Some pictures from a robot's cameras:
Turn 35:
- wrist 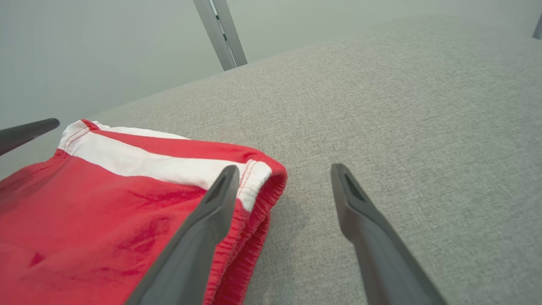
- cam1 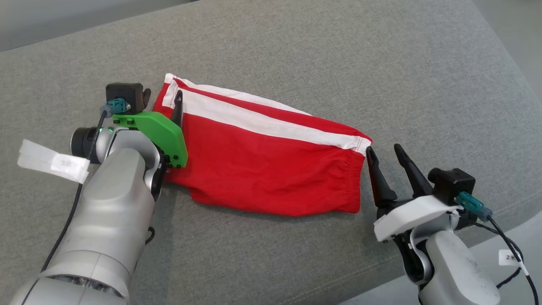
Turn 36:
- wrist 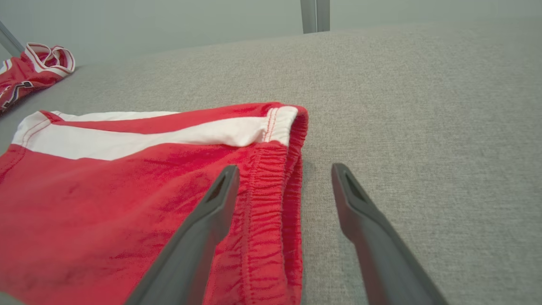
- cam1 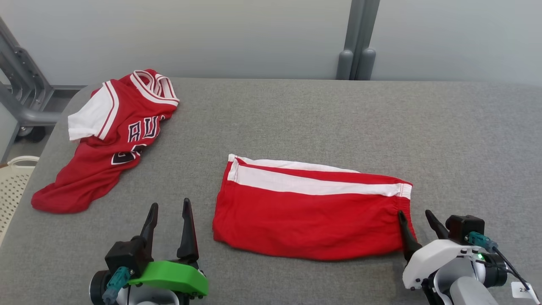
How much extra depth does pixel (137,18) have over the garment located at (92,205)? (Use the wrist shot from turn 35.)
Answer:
391 millimetres
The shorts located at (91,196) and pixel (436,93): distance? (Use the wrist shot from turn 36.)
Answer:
293 millimetres
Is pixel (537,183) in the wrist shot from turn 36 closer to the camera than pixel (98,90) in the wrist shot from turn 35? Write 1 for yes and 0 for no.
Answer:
1
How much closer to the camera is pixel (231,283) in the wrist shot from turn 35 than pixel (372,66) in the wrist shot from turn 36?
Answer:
116 millimetres
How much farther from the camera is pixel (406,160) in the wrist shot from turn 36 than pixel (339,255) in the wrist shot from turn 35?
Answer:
29 millimetres
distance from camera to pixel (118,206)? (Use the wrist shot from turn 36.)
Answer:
165 millimetres
